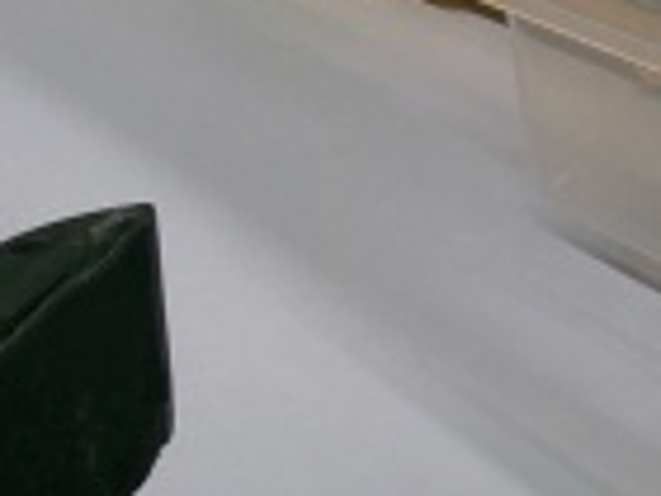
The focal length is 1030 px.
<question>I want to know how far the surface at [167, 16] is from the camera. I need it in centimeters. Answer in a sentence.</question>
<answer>Along the camera's viewing axis, the surface at [167, 16] is 39.7 centimeters out.</answer>
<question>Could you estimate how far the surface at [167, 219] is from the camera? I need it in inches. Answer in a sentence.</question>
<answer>The distance from the camera to the surface at [167, 219] is 12.3 inches.</answer>
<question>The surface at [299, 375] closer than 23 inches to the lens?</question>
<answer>Yes</answer>
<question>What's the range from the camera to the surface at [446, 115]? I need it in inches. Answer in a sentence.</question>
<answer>From where the picture was taken, the surface at [446, 115] is about 12.6 inches away.</answer>
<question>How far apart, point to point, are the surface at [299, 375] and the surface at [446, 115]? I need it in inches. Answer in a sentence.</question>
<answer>The estimated distance from the surface at [446, 115] to the surface at [299, 375] is 4.1 inches.</answer>
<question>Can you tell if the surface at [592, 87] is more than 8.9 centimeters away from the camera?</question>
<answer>Yes</answer>
